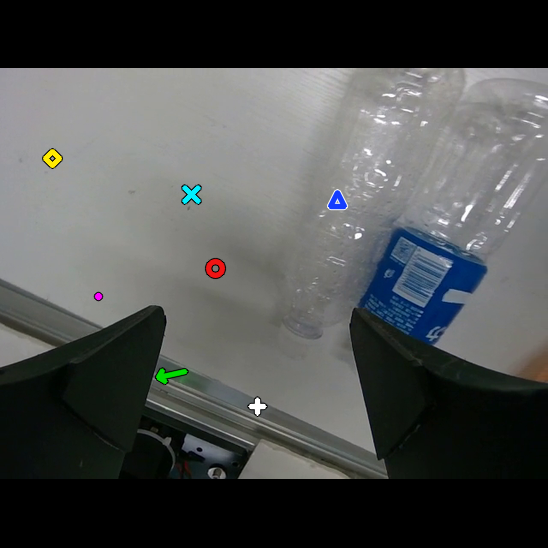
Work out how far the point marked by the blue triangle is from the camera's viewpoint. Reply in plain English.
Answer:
In camera coordinates, the point marked by the blue triangle has a depth of 25.0 cm.
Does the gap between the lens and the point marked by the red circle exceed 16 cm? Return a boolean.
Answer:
true
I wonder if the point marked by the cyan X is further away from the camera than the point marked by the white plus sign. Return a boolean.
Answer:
false
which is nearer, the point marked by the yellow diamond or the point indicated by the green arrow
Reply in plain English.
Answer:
The nearer to the camera, of the point marked by the yellow diamond and the point indicated by the green arrow, is the point marked by the yellow diamond.
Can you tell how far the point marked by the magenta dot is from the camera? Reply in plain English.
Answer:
The point marked by the magenta dot appears at a camera distance of 30.6 cm.
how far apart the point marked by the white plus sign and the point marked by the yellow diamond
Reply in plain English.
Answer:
In the real scene, the point marked by the white plus sign and the point marked by the yellow diamond are separated by 28.1 cm, point to point.
